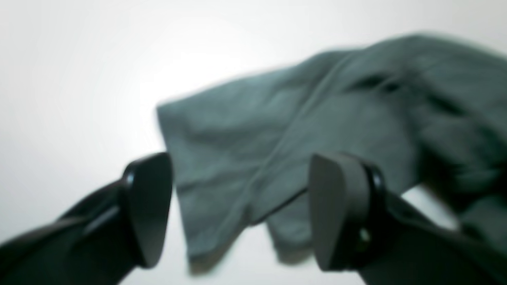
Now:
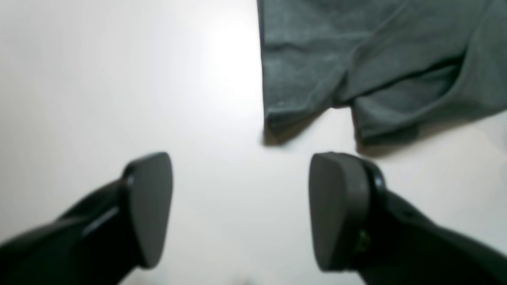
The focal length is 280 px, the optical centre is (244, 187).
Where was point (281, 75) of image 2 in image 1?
[196, 208]
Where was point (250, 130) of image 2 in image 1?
[177, 264]
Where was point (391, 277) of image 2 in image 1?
on the gripper
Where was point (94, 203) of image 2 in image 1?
on the gripper
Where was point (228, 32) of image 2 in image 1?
hidden
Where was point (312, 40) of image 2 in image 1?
[217, 174]
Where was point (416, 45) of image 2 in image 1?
[306, 162]
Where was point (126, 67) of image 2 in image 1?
hidden
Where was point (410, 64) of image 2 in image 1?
[304, 179]
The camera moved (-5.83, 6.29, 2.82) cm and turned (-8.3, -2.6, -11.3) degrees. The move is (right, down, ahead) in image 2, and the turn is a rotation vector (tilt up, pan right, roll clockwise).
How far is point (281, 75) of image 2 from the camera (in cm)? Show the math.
Match in image 1: (196, 208)
Lens distortion: small
With the camera's turn undone = (196, 208) rotated by (8.3, 2.6, 11.3) degrees = (210, 159)
Disparity in y = 159 − 75 = 84 px
Pixels from centre = 159 − 187 = -28 px
Depth = (focal length × move down − pixels from centre × move ahead) / disparity = (280 × 6.29 − (-28) × 2.82) / 84 = (1761.2 − (-78.96)) / 84 = 1840.16 / 84 = 21.9 cm
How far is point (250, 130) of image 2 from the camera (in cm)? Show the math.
Match in image 1: (177, 264)
Lens distortion: small
With the camera's turn undone = (177, 264) rotated by (8.3, 2.6, 11.3) degrees = (182, 209)
Disparity in y = 209 − 130 = 79 px
Pixels from centre = 209 − 187 = 22 px
Depth = (focal length × move down − pixels from centre × move ahead) / disparity = (280 × 6.29 − 22 × 2.82) / 79 = (1761.2 − 62.04) / 79 = 1699.16 / 79 = 21.5 cm
